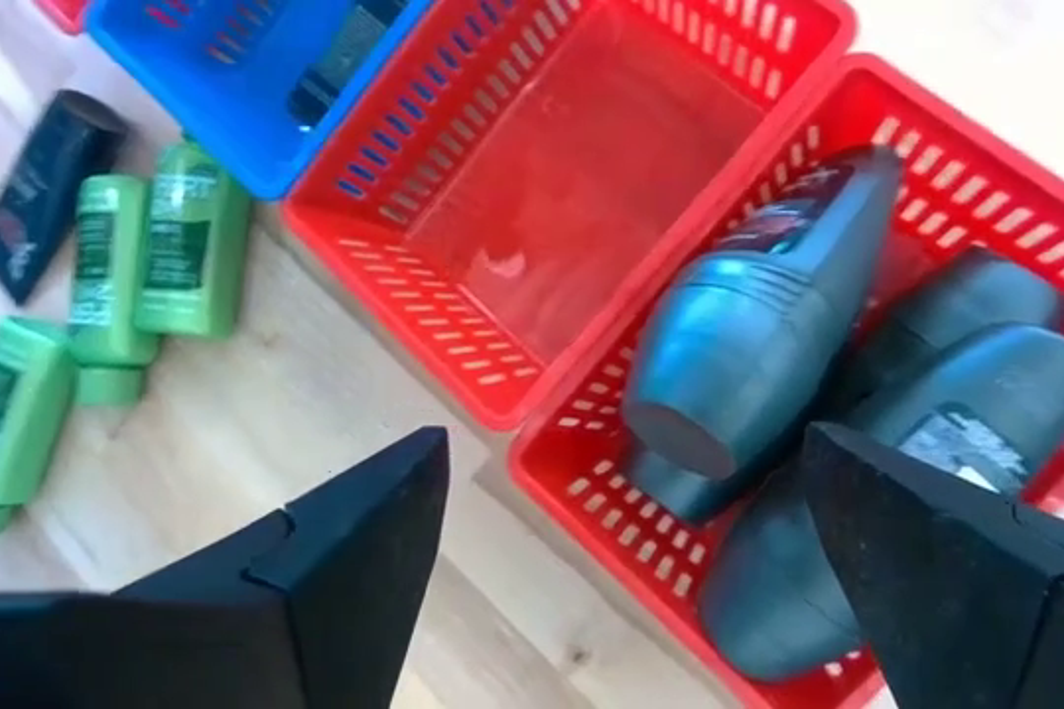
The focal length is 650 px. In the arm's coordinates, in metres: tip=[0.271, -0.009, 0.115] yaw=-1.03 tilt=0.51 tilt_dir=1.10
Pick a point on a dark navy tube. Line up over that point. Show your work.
Dark navy tube: at (42, 166)
Going straight down, the gripper lands at: (678, 446)
Error right in the image ≈ -0.287 m
Error up in the image ≈ 0.113 m
Image right, in the arm's axes = (cos(yaw), sin(yaw)) = (cos(-1.03), sin(-1.03)) = (0.515, -0.857)
Image up, in the arm's axes = (-sin(yaw), cos(yaw)) = (0.857, 0.515)
Move = error right · image right + error up · image up = -0.287 · (0.515, -0.857) + 0.113 · (0.857, 0.515) = (-0.051, 0.304) m
Target = tip + move = (0.271, -0.009) + (-0.051, 0.304) = (0.220, 0.295) m
Length of the move = √((-0.051)² + 0.304²) = 0.308 m
Lined up before moving (within 0.02 m)? 0.308 ≥ 0.02, so no
